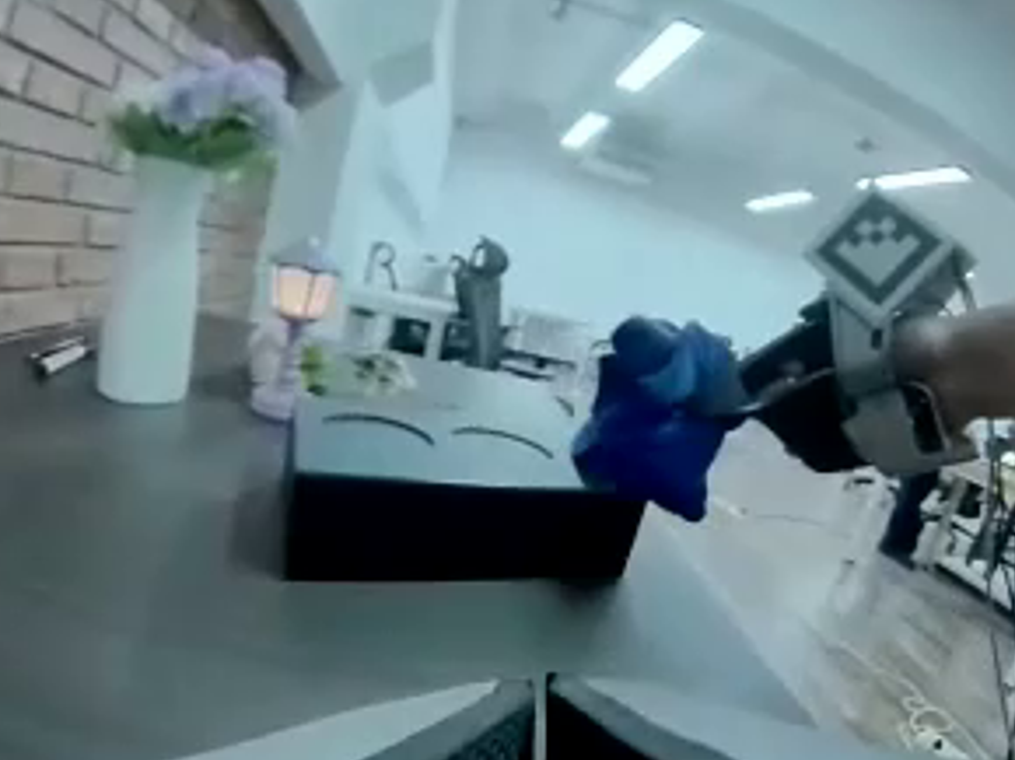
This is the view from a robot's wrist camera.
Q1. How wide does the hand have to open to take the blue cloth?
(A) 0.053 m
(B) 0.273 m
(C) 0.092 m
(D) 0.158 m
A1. (C)

